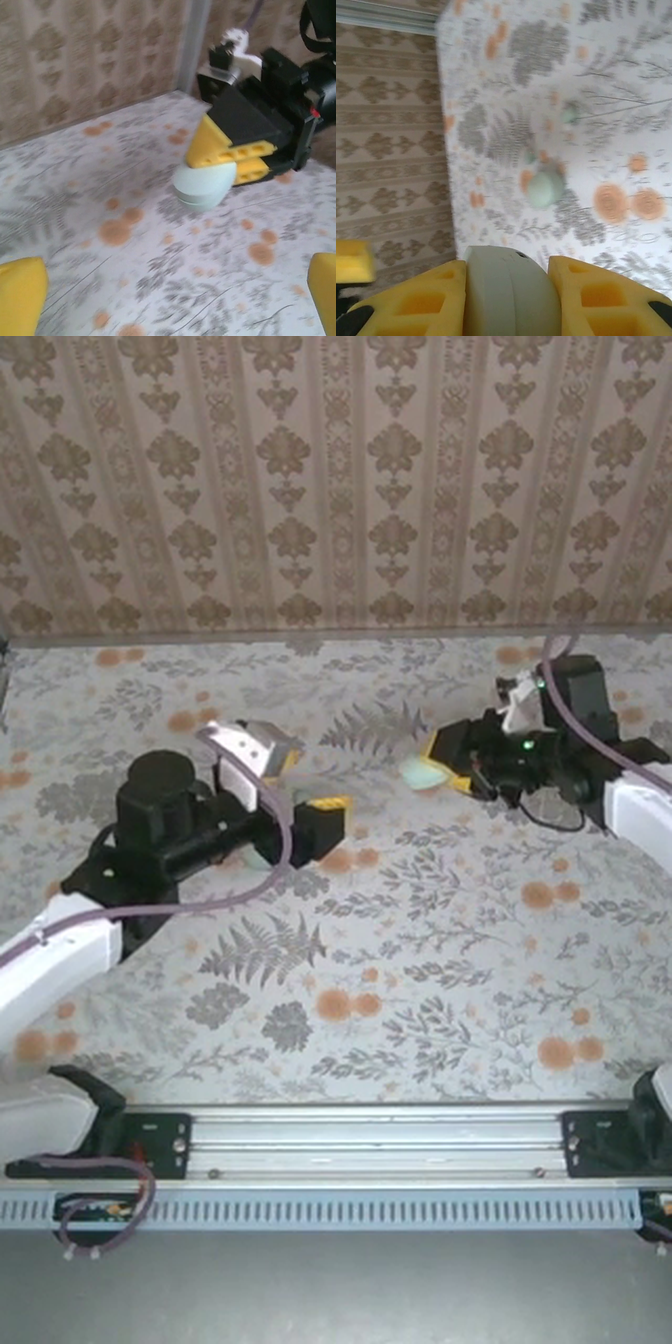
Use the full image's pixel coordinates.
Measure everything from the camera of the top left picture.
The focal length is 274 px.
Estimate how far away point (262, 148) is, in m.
0.20
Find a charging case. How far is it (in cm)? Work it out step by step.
Pixel: (203, 187)
Edge pixels: (175, 187), (231, 186)
Apparent span = sqrt((231 - 175)^2 + (187 - 186)^2) = 56 px
True span ≈ 4.4 cm
Distance from the camera = focal length * true span / apparent span = 274 * 4.4 / 56 = 21.5 cm
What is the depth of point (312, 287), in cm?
8.6
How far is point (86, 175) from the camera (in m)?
0.48
